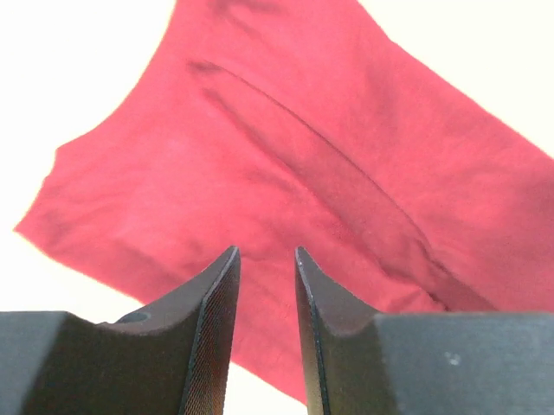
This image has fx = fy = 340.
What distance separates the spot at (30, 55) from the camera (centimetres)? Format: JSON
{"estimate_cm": 23.4}
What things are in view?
A wrinkled red cloth on a white surface and two dark gripper fingers are in view.
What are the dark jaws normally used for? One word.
Gripping
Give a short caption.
Gripper above a wrinkled red cloth
